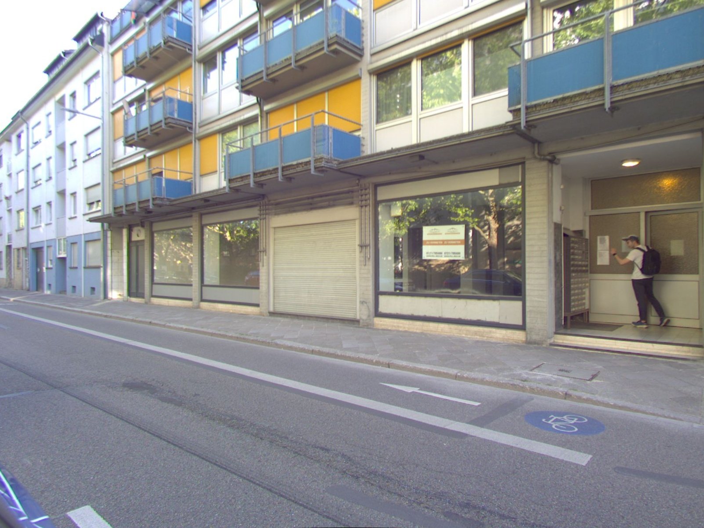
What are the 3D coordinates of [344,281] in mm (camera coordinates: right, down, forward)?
(-188, 436, 11130)

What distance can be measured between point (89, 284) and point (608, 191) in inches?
936

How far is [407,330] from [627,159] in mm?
5322

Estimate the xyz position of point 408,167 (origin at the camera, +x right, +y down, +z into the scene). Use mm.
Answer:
(1252, -2054, 9651)

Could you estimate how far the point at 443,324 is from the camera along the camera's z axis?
9.22 m

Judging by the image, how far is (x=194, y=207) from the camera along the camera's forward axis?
15.6 meters

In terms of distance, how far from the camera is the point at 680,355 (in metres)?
6.72

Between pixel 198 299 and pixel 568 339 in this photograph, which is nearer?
pixel 568 339

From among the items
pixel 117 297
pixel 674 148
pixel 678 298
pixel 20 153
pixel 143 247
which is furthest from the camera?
pixel 20 153

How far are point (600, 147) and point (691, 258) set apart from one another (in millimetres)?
3105

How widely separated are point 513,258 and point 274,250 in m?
9.38

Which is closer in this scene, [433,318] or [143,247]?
[433,318]

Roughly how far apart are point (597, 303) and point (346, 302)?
565cm

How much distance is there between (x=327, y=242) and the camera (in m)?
11.5

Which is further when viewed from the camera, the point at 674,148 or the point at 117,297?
the point at 117,297

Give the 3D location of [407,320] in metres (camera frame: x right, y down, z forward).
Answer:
(1.25, 1.24, 9.80)

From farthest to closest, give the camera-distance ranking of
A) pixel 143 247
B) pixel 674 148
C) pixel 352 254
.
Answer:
pixel 143 247 > pixel 352 254 > pixel 674 148

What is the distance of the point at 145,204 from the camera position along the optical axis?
15.5m

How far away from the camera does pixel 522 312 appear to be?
8131 mm

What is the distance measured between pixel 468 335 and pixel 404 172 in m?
3.73

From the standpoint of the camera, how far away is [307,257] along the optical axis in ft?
39.6

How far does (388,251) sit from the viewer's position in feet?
35.3

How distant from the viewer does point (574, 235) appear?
923cm
